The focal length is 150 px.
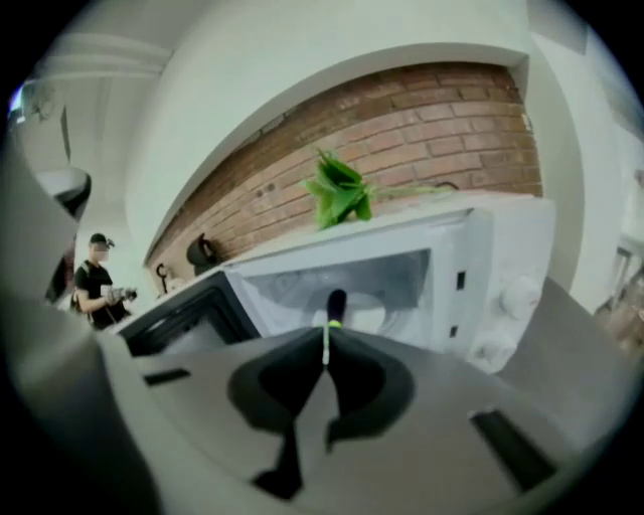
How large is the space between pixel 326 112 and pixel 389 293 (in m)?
0.60

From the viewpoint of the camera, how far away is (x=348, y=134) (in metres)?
0.42

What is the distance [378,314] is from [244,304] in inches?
10.44

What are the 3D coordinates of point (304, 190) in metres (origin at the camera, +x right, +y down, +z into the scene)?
(-0.076, -0.236, 0.539)

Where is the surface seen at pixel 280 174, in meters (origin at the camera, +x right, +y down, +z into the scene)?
(-0.176, -0.312, 0.545)

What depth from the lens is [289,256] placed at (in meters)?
0.18

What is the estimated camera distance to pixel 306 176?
51.6 cm

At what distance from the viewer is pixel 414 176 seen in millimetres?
403

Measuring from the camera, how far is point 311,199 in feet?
1.78

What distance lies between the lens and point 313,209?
1.819ft

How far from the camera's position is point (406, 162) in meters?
0.40

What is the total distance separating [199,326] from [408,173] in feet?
2.04

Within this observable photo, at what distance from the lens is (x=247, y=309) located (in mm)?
255

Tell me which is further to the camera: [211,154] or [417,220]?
[211,154]

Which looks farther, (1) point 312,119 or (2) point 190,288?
(1) point 312,119

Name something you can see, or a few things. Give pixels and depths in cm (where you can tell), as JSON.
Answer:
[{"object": "eggplant", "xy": [335, 301]}, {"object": "white microwave", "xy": [492, 271]}, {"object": "green plant", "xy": [337, 191], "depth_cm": 19.6}]

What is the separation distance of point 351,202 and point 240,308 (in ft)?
0.83
